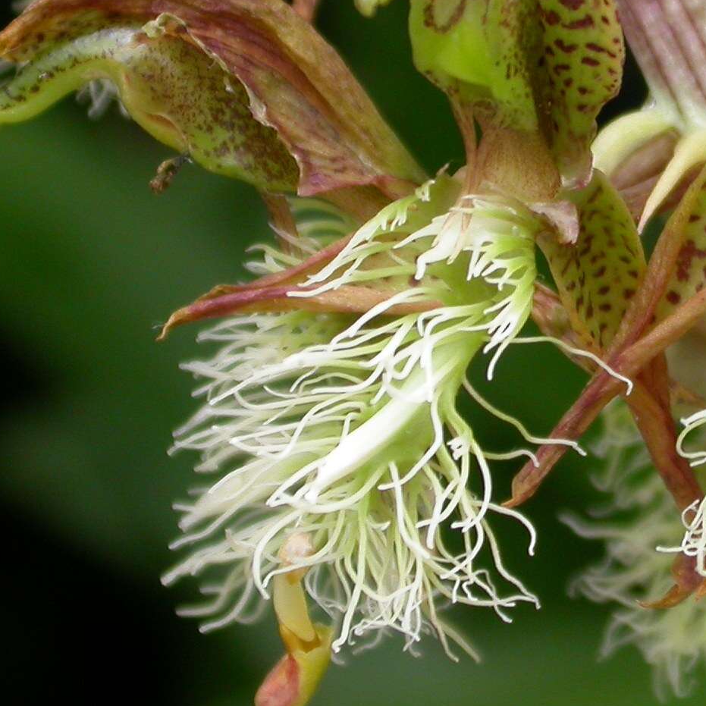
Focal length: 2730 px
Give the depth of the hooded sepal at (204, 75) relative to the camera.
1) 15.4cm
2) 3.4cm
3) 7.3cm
1
